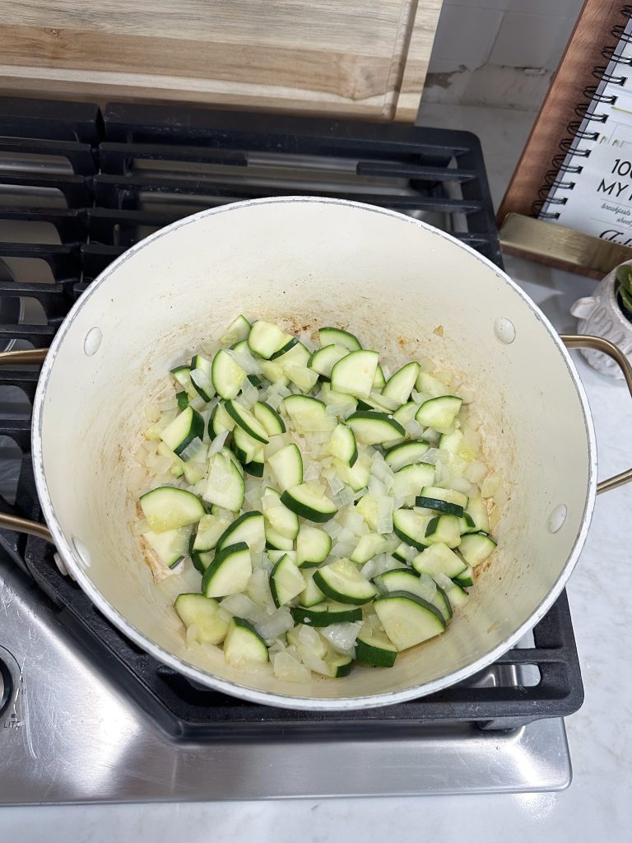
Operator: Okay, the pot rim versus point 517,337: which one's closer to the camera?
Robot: pot rim
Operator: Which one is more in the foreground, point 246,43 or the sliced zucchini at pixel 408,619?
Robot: sliced zucchini at pixel 408,619
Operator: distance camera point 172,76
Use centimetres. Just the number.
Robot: 68.4
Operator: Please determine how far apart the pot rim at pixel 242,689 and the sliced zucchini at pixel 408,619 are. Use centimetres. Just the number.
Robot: 11.6
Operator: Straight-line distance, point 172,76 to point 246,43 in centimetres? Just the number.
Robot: 5.7
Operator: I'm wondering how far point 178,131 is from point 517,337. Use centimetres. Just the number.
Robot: 26.4
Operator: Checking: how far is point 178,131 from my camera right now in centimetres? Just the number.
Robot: 67.2
